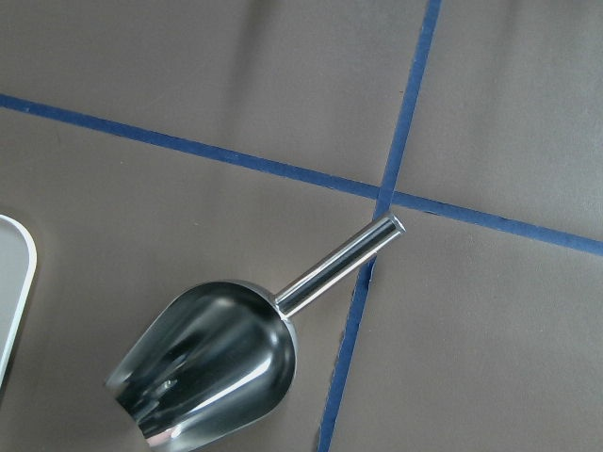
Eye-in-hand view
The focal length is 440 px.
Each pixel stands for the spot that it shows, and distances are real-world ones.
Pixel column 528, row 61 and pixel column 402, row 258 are 17.7 cm apart.
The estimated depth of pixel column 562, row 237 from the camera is 32.0 cm.
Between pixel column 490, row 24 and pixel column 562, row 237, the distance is 17.0 cm.
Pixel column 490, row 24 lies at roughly 33.2 cm from the camera.
